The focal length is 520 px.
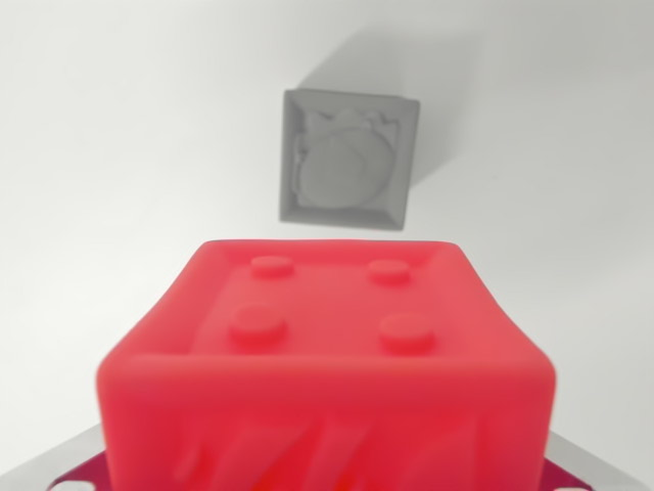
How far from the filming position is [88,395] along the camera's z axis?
1.003 feet

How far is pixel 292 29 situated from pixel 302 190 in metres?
0.085

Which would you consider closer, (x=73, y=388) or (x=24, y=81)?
(x=24, y=81)

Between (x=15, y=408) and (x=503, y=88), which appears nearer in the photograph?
(x=503, y=88)

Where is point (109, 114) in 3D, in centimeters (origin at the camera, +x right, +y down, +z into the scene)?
(-11.2, -6.6, 25.9)

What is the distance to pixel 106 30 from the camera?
24.7cm

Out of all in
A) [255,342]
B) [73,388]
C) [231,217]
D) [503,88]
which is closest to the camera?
[255,342]

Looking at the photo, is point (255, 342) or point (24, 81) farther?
point (24, 81)

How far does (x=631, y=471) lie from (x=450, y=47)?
0.270m

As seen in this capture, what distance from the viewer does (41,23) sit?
247 millimetres

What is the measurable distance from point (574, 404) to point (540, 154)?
0.148m

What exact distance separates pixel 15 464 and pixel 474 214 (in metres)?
0.313

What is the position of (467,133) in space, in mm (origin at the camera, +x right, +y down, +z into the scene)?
(66, -57, 259)

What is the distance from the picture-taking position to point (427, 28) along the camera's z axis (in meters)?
0.245

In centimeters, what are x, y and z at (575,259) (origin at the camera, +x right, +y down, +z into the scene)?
(12.8, 0.6, 27.7)

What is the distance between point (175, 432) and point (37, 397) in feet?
0.957

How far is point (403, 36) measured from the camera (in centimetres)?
24.6

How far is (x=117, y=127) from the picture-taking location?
0.261 metres

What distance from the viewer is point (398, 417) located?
6.7 cm

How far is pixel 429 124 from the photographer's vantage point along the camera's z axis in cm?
25.8

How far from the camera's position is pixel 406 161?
0.211m

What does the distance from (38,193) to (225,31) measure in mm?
129

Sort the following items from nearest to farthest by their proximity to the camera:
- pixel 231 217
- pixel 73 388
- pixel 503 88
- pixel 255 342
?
pixel 255 342 < pixel 503 88 < pixel 231 217 < pixel 73 388
